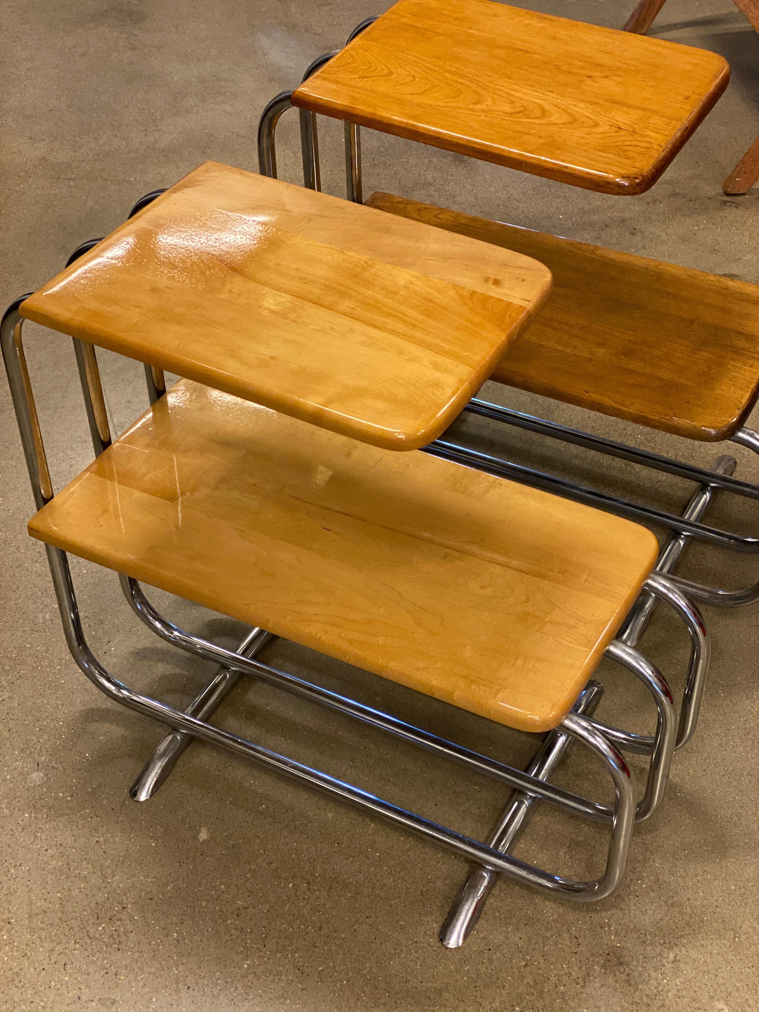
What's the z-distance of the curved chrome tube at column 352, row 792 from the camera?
about 1.53 m
